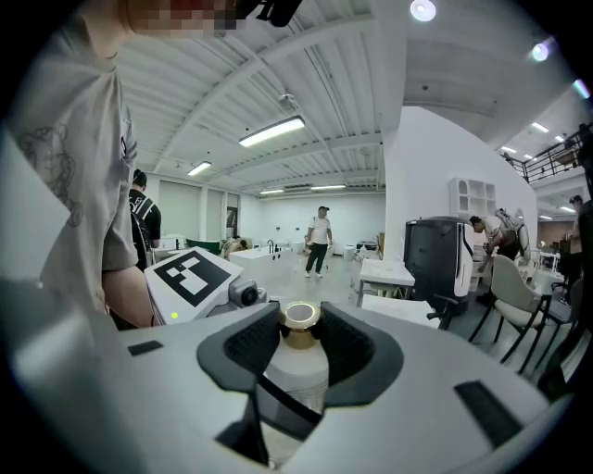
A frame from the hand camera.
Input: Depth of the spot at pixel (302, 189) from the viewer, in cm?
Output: 481 cm
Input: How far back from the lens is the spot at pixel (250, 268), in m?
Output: 2.55 m
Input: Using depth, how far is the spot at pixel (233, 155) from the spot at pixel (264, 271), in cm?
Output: 287 cm
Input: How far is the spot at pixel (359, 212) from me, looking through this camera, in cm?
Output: 459 cm
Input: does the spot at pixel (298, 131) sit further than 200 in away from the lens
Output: No
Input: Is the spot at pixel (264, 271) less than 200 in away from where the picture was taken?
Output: Yes
